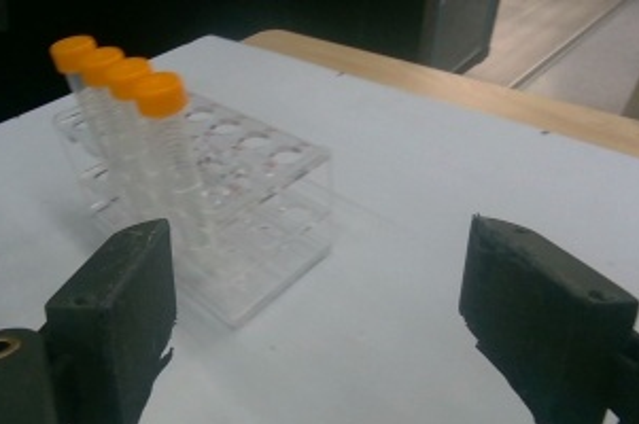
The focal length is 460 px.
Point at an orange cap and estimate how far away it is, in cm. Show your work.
Pixel: (160, 92)
Edges: (138, 102), (183, 87)
Span in the image = √((183 - 138)² + (102 - 87)²) = 47 px
Real span ≈ 1.9 cm
Depth = focal length · real span / span in the image = 460 · 1.9 / 47 = 18.6 cm
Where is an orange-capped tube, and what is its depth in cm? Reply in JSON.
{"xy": [107, 56], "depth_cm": 21.3}
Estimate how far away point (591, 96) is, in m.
1.771
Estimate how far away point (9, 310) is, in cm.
26.6
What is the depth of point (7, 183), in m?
0.361
